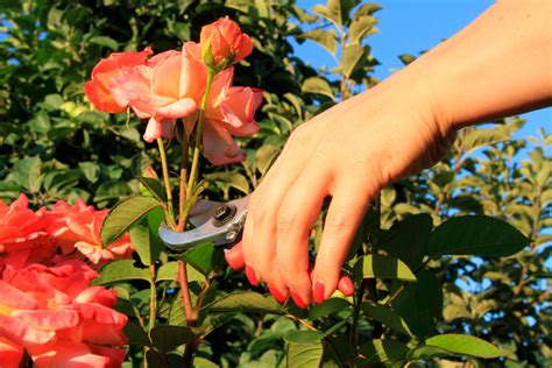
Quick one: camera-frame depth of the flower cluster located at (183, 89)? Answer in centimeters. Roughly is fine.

~81 cm

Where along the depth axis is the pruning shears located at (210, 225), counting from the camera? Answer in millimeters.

~780 mm

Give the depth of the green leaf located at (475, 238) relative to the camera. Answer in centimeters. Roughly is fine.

~79 cm

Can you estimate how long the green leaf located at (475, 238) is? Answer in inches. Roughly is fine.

~3 in

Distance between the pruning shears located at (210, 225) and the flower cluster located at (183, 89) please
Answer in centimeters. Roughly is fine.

~11 cm

